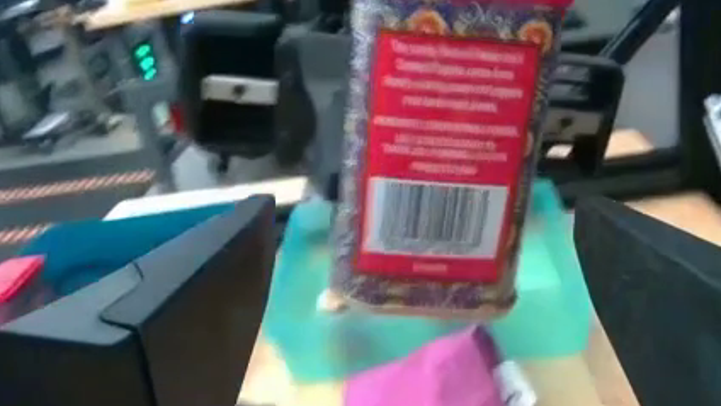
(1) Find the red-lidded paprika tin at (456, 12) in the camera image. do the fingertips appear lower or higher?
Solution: lower
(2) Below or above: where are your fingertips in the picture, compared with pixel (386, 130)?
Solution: below
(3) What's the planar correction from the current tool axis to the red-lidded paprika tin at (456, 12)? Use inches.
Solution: right by 0.2, up by 1.6
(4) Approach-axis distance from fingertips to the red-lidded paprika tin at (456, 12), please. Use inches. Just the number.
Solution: 0.5
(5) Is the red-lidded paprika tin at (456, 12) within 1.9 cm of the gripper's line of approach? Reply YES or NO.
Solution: NO
